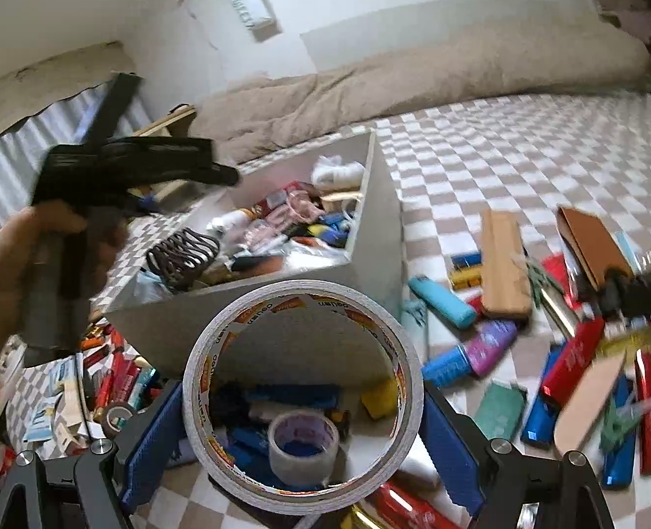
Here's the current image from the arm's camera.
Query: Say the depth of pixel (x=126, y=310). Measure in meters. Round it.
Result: It's about 0.22 m away.
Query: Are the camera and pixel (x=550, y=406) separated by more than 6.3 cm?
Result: yes
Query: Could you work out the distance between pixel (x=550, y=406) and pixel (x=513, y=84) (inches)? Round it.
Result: Approximately 37 in.
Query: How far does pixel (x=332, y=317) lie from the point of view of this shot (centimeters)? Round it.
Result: Approximately 17 cm.
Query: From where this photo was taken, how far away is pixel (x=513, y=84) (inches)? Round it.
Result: Maybe 27 in.
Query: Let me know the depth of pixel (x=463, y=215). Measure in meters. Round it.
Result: Roughly 0.35 m from the viewpoint.
